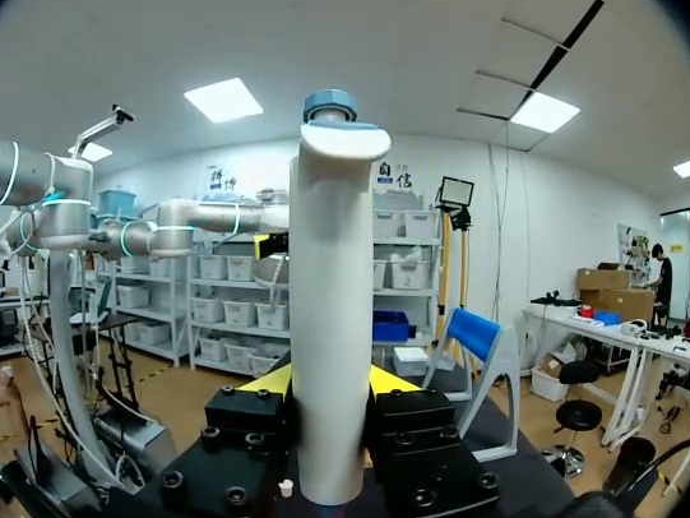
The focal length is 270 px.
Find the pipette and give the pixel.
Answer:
[333,341]

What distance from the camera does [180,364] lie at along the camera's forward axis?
7.698 ft

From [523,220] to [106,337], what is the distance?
5661 millimetres

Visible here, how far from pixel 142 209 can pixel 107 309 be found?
149.7cm

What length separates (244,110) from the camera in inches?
86.79

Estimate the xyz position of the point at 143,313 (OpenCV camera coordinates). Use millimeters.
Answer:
(-2286, 600, 2389)

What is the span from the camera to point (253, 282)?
231.7 centimetres

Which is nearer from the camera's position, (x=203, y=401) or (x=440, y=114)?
(x=203, y=401)

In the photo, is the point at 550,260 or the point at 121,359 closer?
the point at 121,359

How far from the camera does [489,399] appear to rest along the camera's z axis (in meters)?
0.599

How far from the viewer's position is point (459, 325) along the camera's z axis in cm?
56.9

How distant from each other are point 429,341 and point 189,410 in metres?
2.028

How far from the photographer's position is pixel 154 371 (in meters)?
2.029

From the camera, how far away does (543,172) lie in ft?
8.532

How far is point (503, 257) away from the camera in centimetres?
259.8

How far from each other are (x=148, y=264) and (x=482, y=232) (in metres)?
3.847

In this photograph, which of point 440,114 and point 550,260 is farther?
point 550,260

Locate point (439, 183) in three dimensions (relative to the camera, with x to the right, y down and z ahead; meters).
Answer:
(1.020, -0.820, 2.703)
